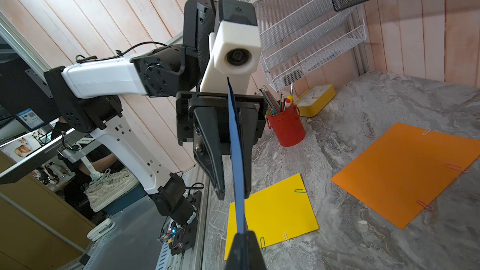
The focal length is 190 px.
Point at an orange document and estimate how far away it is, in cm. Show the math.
Position in the image: (414, 160)
Edge pixels: (384, 133), (440, 192)
Size in the image = √((440 − 384)² + (192 − 133)²) = 81 px
Actual size ≈ 16.2 cm
Distance = focal length × actual size / size in the image = 190 × 16.2 / 81 = 38.0 cm
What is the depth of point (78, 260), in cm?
69.5
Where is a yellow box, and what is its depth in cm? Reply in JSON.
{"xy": [318, 95], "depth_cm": 68.0}
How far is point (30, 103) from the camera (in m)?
0.726
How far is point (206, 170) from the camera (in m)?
0.186
